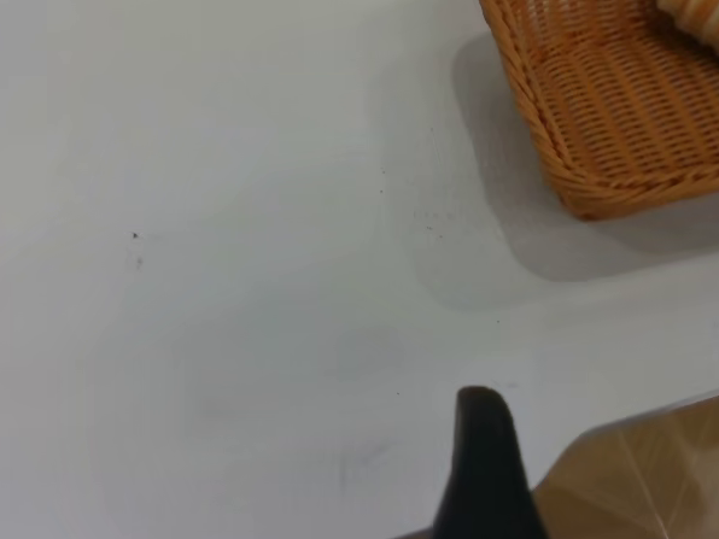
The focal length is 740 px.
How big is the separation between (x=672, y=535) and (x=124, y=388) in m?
1.185

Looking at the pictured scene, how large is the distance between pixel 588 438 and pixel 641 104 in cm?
22.3

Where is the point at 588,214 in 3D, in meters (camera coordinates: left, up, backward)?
(-0.139, 0.034, -0.449)

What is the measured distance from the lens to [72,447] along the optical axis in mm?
430

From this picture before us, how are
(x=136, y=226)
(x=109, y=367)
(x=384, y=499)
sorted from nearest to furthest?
(x=384, y=499) < (x=109, y=367) < (x=136, y=226)

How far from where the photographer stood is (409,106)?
0.518m

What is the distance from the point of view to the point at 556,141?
1.275ft

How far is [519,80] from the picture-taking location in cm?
40.6

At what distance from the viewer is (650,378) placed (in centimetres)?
42.7

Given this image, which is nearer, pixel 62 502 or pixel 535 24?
pixel 62 502

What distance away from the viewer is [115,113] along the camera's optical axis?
53.0cm

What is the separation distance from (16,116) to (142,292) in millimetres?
177

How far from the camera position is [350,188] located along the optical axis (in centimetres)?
49.2

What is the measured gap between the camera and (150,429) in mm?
431

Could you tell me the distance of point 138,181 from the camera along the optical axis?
50.4cm

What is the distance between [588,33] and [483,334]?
22.9 cm

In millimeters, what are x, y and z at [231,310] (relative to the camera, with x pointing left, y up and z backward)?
(80, -26, -460)

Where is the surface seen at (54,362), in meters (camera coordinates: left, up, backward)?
(0.185, -0.056, -0.453)

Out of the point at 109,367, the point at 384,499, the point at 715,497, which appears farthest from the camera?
the point at 715,497

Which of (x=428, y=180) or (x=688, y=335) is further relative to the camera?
(x=428, y=180)

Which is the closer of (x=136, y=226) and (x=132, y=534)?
(x=132, y=534)

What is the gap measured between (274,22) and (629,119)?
266 mm

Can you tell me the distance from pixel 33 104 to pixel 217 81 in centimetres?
13.3
